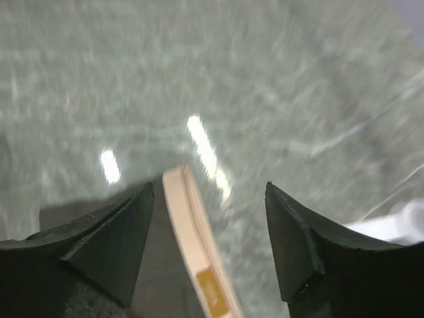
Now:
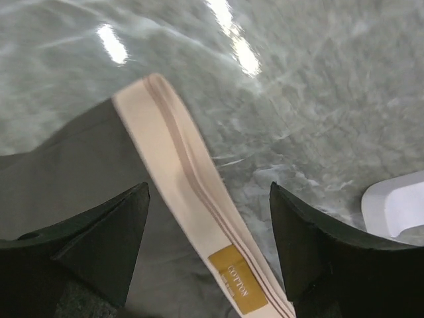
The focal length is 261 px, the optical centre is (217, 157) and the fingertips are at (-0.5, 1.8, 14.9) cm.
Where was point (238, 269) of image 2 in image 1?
[213, 284]
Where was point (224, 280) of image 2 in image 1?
[203, 292]
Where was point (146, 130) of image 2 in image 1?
[174, 197]
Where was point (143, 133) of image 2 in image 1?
[173, 198]
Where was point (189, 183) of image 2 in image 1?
[191, 224]
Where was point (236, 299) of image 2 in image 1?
[209, 306]
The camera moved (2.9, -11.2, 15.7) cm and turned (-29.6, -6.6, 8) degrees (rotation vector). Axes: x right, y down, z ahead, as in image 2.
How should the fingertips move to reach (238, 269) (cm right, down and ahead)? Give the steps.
In image 1: (213, 284)
Lens distortion: small
Corrected for the turn = (213, 284) rotated by (29.6, 6.6, -8) degrees = (250, 138)
Parallax in y = 138 - 269 = -131 px
Pixels from centre = 138 - 157 = -19 px
Depth = (focal length · move down - pixels from centre · move ahead) / parallax = (261 · (-11.2) - (-19) · 15.7) / (-131) = (-2923.2 - (-298.3)) / (-131) = -2624.9 / (-131) = 20.0 cm
Right of the camera = (x - centre x) · depth / focal length = (238 - 217) · 20.0 / 261 = 1.6 cm
Down from the camera = (y - centre y) · depth / focal length = (269 - 157) · 20.0 / 261 = 8.6 cm
From the fingertips = (right, down, depth) - fingertips = (1.6, 8.6, 20.0) - (-0.5, 1.8, 14.9) = (2.1, 6.8, 5.1) cm
Is that point where the fingertips would close? no
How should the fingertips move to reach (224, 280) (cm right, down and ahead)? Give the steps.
In image 1: (203, 292)
Lens distortion: small
Corrected for the turn = (203, 292) rotated by (29.6, 6.6, -8) degrees = (242, 146)
Parallax in y = 146 - 280 = -134 px
Pixels from centre = 146 - 157 = -11 px
Depth = (focal length · move down - pixels from centre · move ahead) / parallax = (261 · (-11.2) - (-11) · 15.7) / (-134) = (-2923.2 - (-172.7)) / (-134) = -2750.5 / (-134) = 20.5 cm
Right of the camera = (x - centre x) · depth / focal length = (224 - 217) · 20.5 / 261 = 0.5 cm
Down from the camera = (y - centre y) · depth / focal length = (280 - 157) · 20.5 / 261 = 9.7 cm
From the fingertips = (right, down, depth) - fingertips = (0.5, 9.7, 20.5) - (-0.5, 1.8, 14.9) = (1.0, 7.9, 5.6) cm
Is that point where the fingertips would close? no
